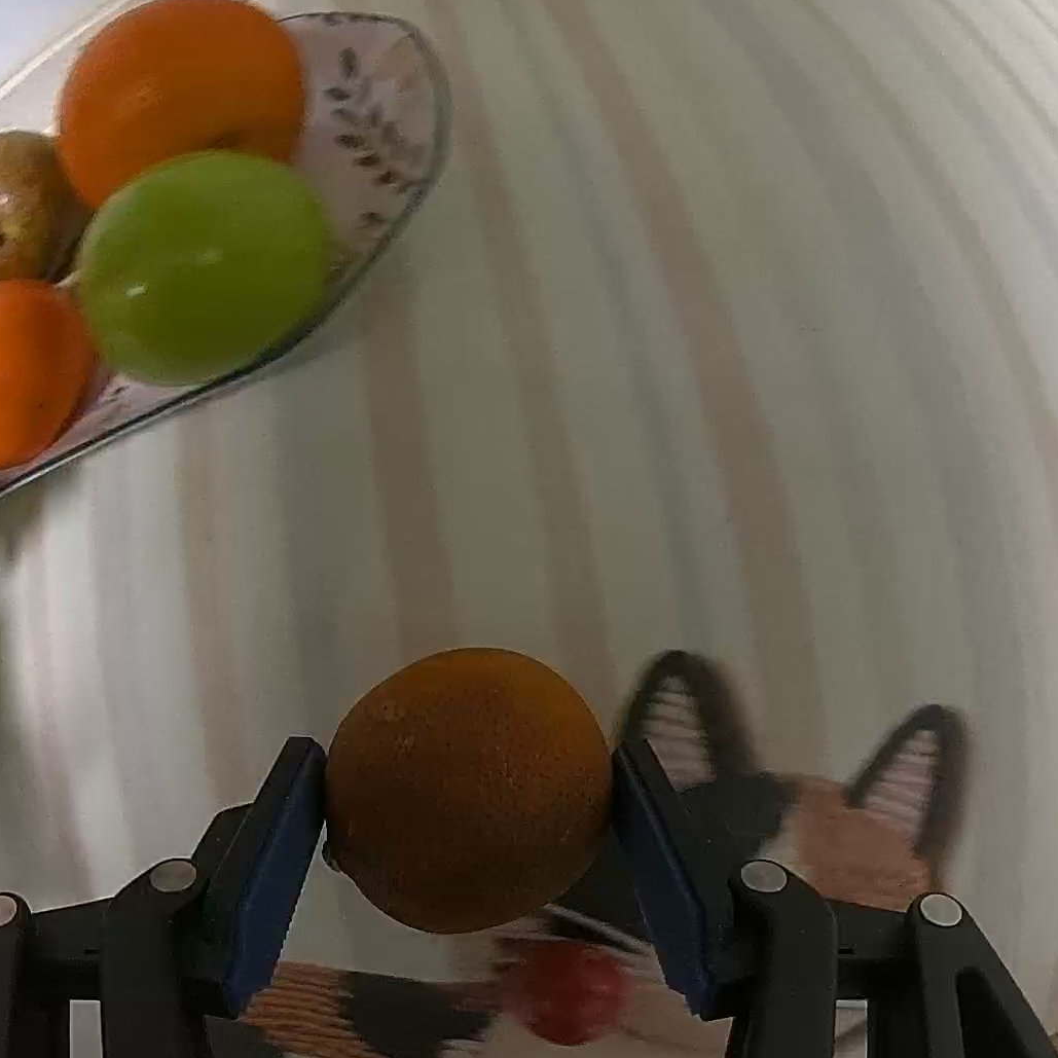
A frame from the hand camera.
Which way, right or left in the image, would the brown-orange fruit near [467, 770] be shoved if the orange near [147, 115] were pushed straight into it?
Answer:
right
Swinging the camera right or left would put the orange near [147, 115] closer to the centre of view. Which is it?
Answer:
left
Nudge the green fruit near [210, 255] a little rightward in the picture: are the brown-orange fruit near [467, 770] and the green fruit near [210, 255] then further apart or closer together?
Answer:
closer together
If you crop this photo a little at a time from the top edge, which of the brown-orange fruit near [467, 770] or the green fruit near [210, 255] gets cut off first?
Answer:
the green fruit
